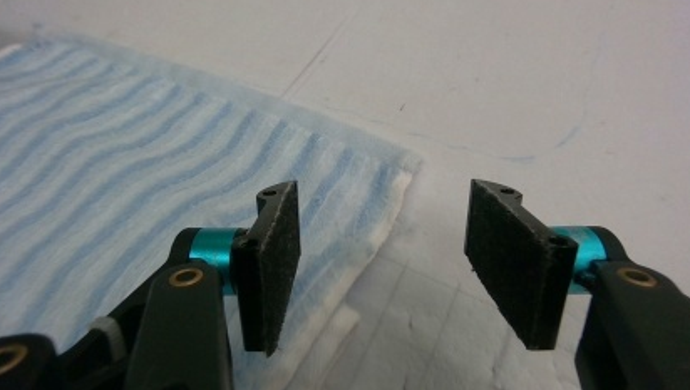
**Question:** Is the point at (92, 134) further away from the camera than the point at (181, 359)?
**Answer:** Yes.

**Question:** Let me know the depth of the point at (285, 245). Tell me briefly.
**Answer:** Looks like 9.1 cm.

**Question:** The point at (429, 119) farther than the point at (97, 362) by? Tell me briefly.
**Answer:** 10.8 cm, approximately.

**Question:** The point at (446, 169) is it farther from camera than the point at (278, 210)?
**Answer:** Yes.

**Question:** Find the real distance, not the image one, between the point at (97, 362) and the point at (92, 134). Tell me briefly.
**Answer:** Looks like 16.8 cm.

